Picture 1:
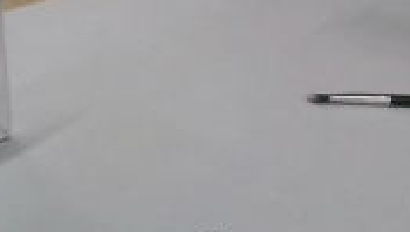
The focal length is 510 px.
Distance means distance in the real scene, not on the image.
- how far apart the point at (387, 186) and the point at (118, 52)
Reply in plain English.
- Looks like 8.9 in.
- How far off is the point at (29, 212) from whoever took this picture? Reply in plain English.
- Maybe 9.3 in.
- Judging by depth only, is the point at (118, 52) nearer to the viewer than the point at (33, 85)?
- No
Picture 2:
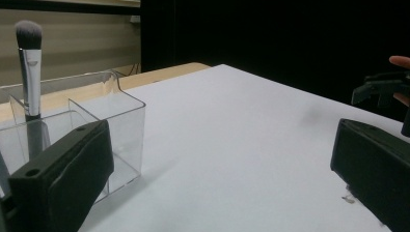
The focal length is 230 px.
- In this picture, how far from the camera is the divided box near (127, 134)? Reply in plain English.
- The divided box near (127, 134) sits about 7.9 in away.
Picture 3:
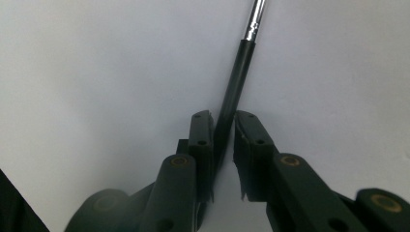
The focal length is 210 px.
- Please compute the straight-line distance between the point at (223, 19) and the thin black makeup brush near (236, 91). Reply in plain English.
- Roughly 1.4 in in a straight line.
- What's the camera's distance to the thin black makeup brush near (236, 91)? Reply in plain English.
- I'd estimate 4.1 in.
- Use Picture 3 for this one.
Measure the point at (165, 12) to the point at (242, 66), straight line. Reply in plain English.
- I'd say 1.9 in.
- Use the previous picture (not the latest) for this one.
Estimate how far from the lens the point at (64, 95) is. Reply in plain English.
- Depth: 7.7 in.
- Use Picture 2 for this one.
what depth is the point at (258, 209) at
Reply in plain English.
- The depth is 9.2 in.
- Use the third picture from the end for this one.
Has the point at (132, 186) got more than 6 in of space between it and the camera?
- Yes
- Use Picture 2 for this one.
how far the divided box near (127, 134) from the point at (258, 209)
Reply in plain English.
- 6.0 in
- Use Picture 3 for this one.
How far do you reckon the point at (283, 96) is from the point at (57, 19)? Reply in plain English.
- That's roughly 4.9 in.
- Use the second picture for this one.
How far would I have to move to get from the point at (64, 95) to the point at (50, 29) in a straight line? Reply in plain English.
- Around 55.7 in.
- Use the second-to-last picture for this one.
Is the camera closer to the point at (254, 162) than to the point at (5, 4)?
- Yes
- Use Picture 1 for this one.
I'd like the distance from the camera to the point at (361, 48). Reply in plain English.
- Somewhere near 17.8 in.
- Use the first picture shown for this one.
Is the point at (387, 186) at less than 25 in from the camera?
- Yes
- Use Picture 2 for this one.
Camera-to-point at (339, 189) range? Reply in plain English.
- It's 11.2 in away.
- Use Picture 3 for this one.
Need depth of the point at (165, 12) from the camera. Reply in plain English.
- Somewhere near 4.1 in.
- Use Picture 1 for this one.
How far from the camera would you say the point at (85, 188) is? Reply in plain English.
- 10.0 in or so.
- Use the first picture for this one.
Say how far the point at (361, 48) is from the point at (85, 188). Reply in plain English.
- I get 11.4 in.
